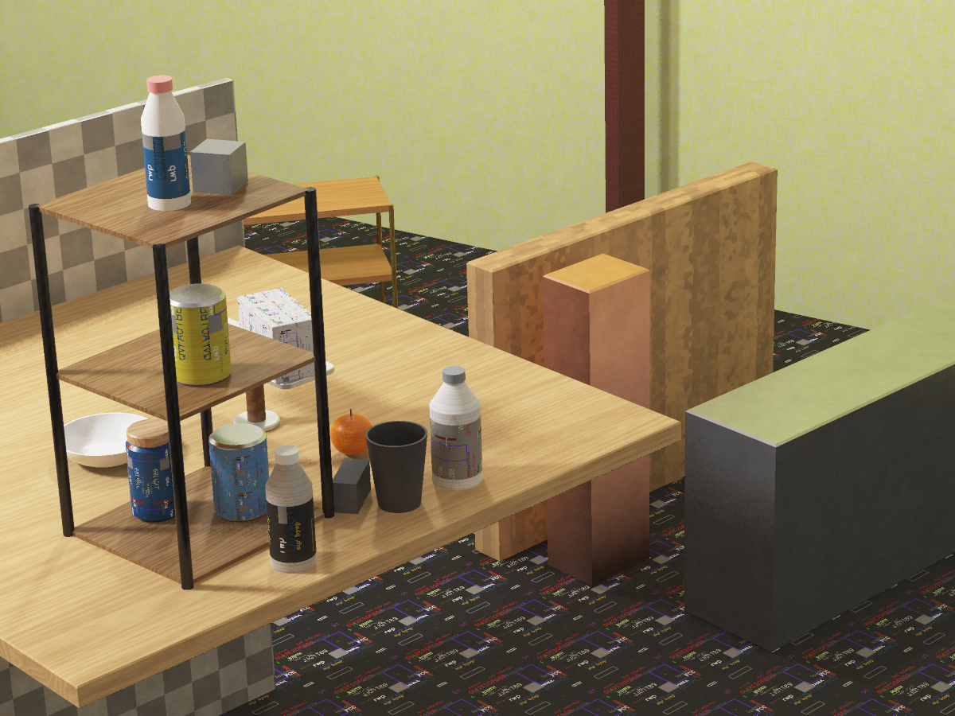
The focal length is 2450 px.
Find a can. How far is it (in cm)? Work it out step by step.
Location: (239, 472)
Endpoints: (236, 423), (244, 521)
Apparent size = √((244 − 236)² + (521 − 423)²) = 98 px
Actual size ≈ 12.7 cm
Distance from the camera = focal length × actual size ÷ apparent size = 2450 × 12.7 ÷ 98 = 317.5 cm
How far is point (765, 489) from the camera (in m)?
4.41
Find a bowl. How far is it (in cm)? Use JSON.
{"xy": [99, 438], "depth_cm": 339.8}
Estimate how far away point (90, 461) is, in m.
3.29
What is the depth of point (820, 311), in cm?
598.5
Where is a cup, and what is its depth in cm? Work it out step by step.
Location: (397, 464)
Endpoints: (396, 421), (396, 512)
Apparent size = 512 − 421 = 91 px
Actual size ≈ 12.1 cm
Distance from the camera = focal length × actual size ÷ apparent size = 2450 × 12.1 ÷ 91 = 325.8 cm
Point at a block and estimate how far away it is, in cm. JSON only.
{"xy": [351, 485], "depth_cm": 316.8}
